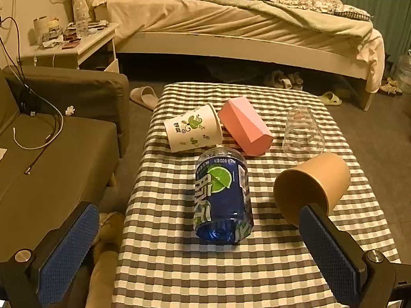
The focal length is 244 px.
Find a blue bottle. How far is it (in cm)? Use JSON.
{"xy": [222, 196], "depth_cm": 26.4}
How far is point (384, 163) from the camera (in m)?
1.122
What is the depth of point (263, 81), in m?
1.721
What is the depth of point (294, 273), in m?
0.248
